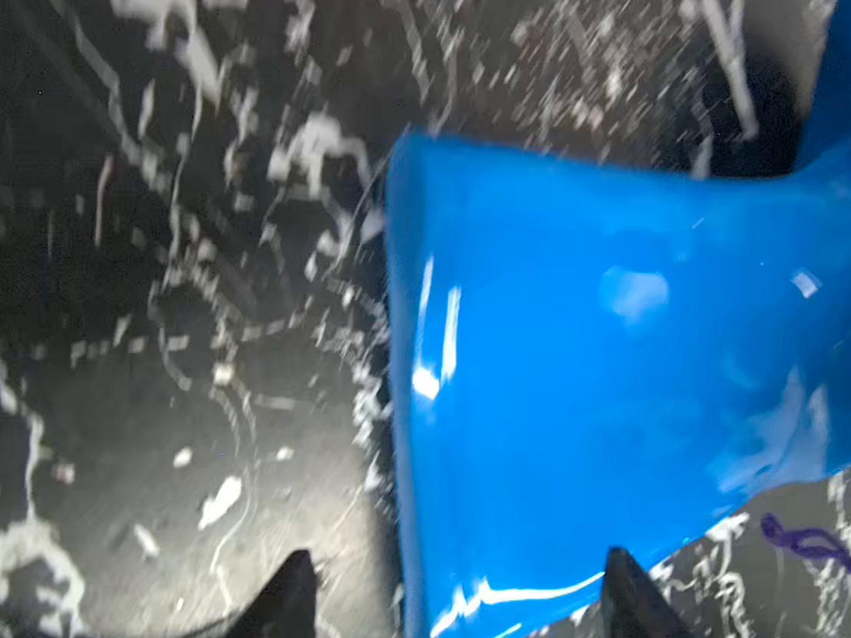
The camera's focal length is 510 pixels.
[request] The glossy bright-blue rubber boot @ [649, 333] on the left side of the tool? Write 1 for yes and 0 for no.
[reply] 0
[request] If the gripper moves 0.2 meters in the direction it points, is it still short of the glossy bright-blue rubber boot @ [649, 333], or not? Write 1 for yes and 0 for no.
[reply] 0
